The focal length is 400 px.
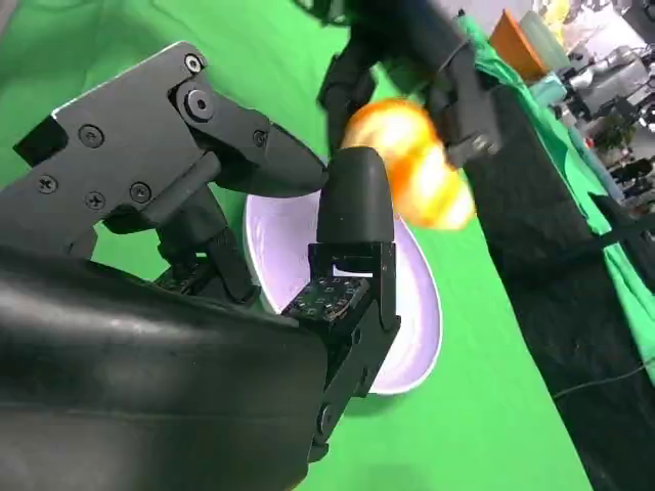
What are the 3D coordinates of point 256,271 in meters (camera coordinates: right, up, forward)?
(-0.040, -0.016, 0.226)

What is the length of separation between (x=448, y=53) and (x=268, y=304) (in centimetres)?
16.1

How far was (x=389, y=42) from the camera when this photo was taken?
0.22 meters

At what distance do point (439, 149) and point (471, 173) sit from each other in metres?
0.79

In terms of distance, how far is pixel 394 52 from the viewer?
0.719ft

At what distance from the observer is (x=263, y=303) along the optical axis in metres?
0.23

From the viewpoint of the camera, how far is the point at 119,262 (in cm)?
21.0

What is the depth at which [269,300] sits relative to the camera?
0.725 ft

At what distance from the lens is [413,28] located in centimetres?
20.2

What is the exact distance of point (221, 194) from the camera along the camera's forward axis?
27.5 centimetres

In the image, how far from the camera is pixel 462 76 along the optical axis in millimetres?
202

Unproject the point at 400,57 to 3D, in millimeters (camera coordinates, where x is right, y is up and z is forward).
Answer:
(40, 101, 216)

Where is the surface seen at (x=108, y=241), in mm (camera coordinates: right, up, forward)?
(-117, 1, 213)

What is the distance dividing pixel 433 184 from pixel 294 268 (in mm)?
111

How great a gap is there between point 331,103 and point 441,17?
0.07 m

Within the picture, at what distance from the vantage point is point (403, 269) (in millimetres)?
345
